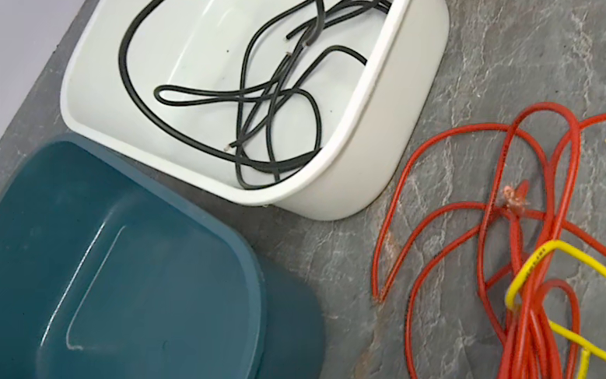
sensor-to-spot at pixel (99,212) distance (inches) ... 16.1
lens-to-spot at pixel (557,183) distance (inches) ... 8.8
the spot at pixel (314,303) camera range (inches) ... 10.6
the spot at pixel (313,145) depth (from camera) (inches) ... 12.3
